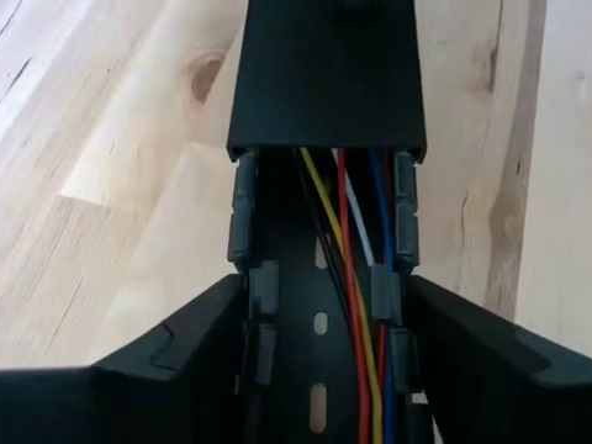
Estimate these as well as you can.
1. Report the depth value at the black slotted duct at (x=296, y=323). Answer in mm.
101 millimetres.
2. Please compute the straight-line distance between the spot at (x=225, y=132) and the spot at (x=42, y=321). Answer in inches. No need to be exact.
4 inches.
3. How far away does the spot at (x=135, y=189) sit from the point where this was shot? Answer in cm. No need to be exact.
16 centimetres.
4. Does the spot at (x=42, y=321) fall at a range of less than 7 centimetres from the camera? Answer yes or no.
No.
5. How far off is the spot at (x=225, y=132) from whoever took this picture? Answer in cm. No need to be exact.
16 centimetres.
